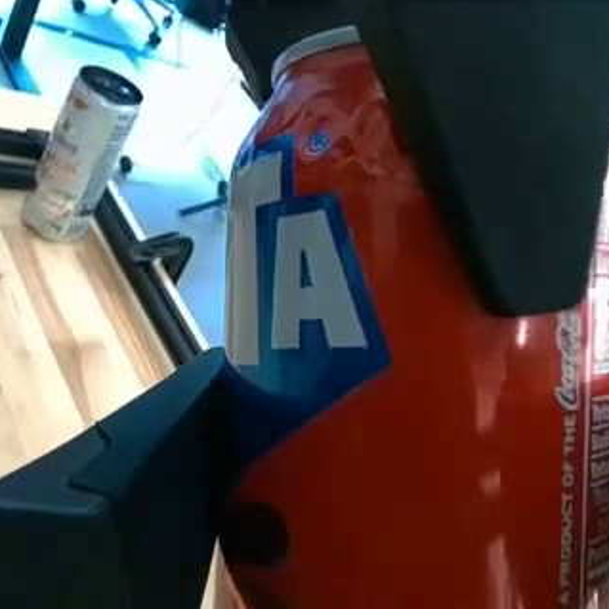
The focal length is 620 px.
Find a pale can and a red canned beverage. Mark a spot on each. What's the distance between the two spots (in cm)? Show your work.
Pale can: pixel (98, 115), depth ~ 52.0 cm
Red canned beverage: pixel (428, 495), depth ~ 7.2 cm
Difference in the image plane ~ 28.5 cm
Depth difference = 52.0 - 7.2 = 44.8 cm
Straight-line distance = sqrt(difference in the image plane**2 + depth difference**2) = sqrt(28.5**2 + 44.8**2) = 53.1 cm
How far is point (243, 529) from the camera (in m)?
0.080
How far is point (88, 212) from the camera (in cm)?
58.0
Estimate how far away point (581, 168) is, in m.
0.074
